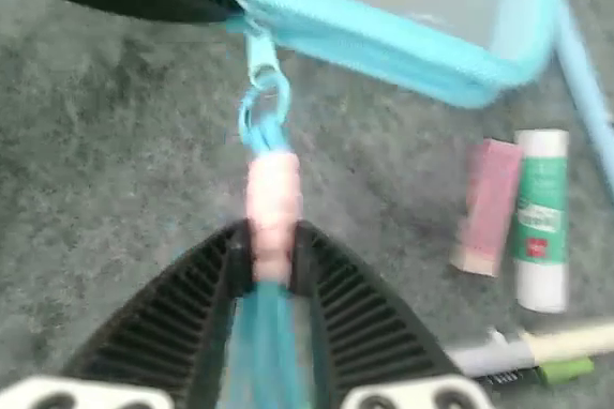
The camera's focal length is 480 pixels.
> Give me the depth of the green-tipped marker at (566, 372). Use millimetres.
approximately 224 mm
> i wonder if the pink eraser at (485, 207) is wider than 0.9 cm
yes
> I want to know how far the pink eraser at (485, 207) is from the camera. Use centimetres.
approximately 21 cm
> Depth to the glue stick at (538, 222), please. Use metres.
approximately 0.21 m
